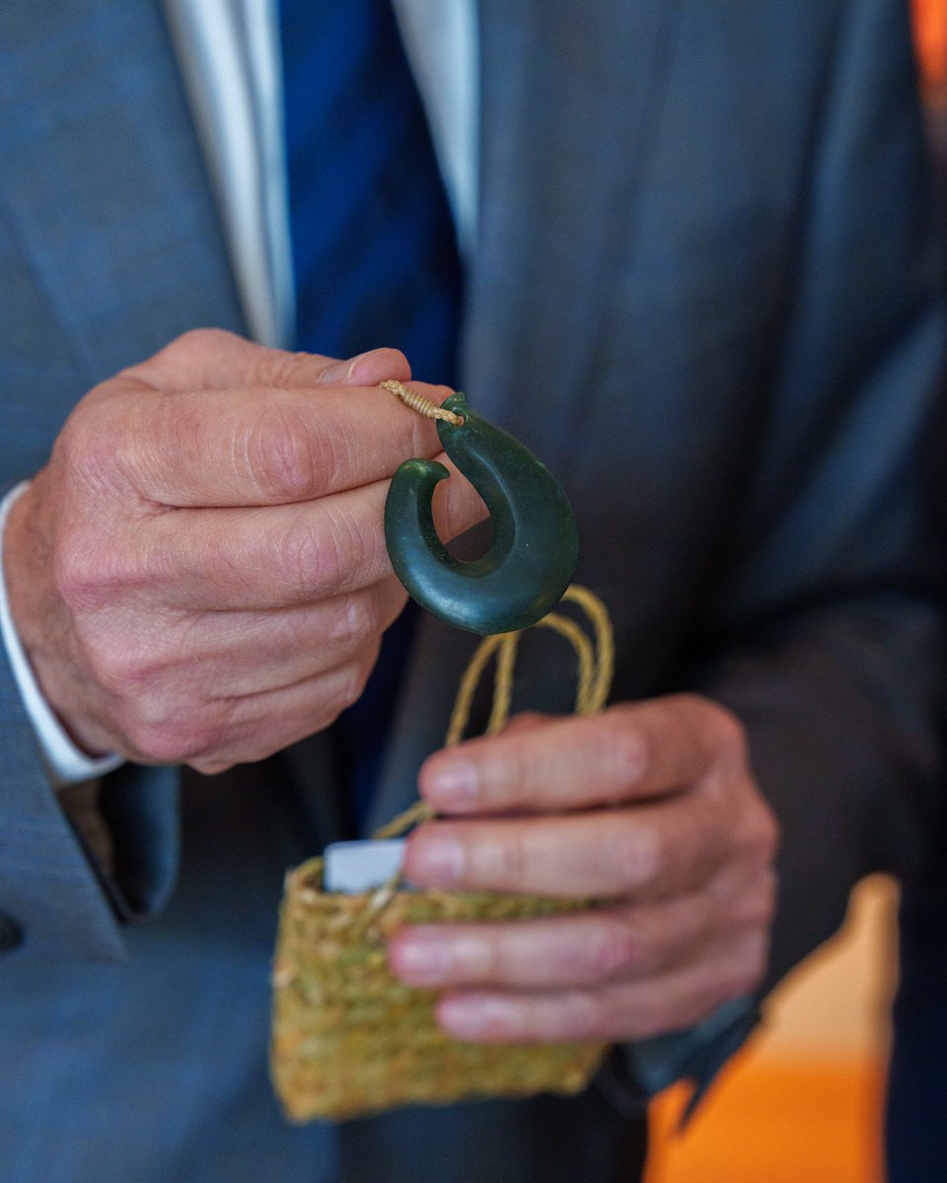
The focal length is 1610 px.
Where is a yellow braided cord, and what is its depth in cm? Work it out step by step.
Pixel: (503, 680)
Opposite edges: (375, 832), (608, 609)
Size in the image = √((608 - 375)² + (832 - 609)²) = 323 px
Real size ≈ 10.1 cm
Distance from the camera = focal length × real size / size in the image = 1610 × 10.1 / 323 = 50.3 cm
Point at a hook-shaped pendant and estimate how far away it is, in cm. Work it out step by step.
Pixel: (515, 540)
Opposite edges: (446, 398), (513, 631)
Size in the image = √((513 - 446)² + (631 - 398)²) = 242 px
Real size ≈ 5.8 cm
Distance from the camera = focal length × real size / size in the image = 1610 × 5.8 / 242 = 38.6 cm
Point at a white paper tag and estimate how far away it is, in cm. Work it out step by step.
Pixel: (361, 864)
Opposite edges: (324, 876), (403, 851)
Size in the image = √((403 - 324)² + (876 - 851)²) = 83 px
Real size ≈ 2.6 cm
Distance from the camera = focal length × real size / size in the image = 1610 × 2.6 / 83 = 50.4 cm
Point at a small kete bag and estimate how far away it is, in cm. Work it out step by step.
Pixel: (350, 974)
Opposite edges: (336, 1116), (582, 591)
Size in the image = √((582 - 336)² + (1116 - 591)²) = 580 px
Real size ≈ 18.9 cm
Distance from the camera = focal length × real size / size in the image = 1610 × 18.9 / 580 = 52.5 cm
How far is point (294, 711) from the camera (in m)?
0.43
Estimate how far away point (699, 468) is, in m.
0.62
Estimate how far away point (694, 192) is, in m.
0.60
